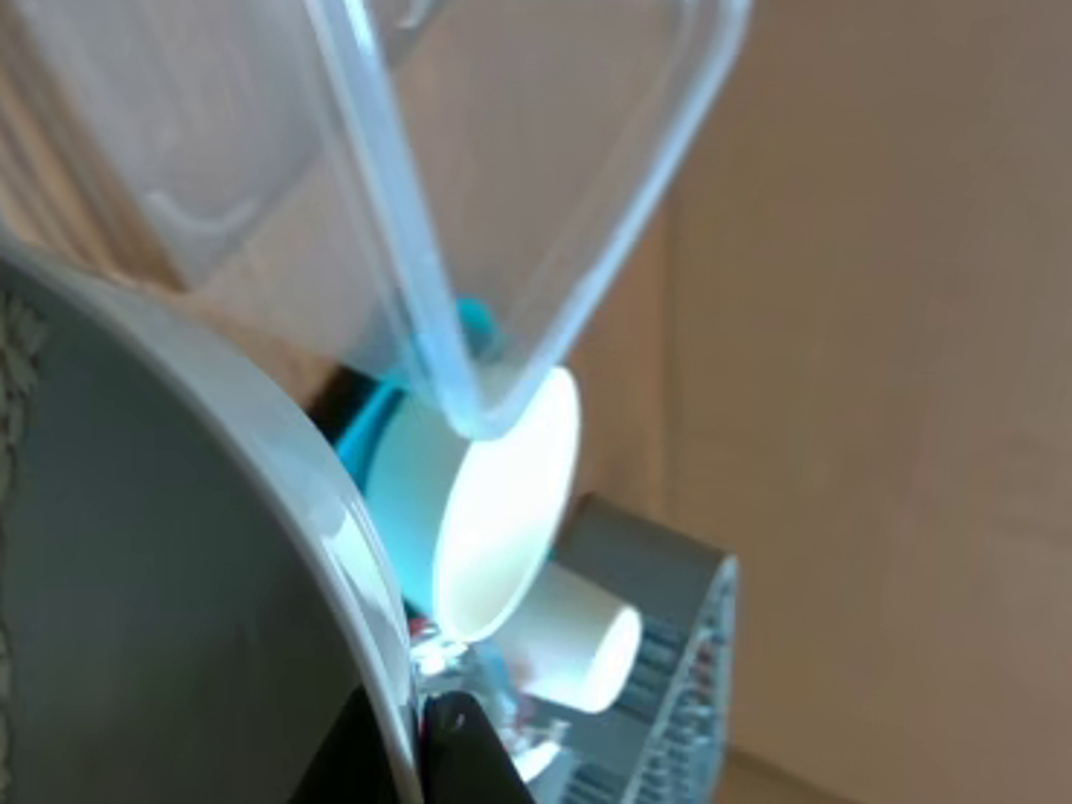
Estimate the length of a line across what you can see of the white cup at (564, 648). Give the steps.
True size ≈ 6.2 cm
Edges: (540, 698), (596, 587)
Size in pixels = √((596 - 540)² + (698 - 587)²) = 124 px
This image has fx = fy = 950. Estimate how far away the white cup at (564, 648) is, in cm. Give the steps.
Distance = focal length × true size / size in pixels = 950 × 6.2 / 124 = 47.5 cm
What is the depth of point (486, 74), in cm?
32.1
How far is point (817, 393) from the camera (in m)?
0.681
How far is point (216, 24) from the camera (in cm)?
24.5
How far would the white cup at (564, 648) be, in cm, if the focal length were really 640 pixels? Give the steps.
Distance = focal length × true size / size in pixels = 640 × 6.2 / 124 = 32.0 cm
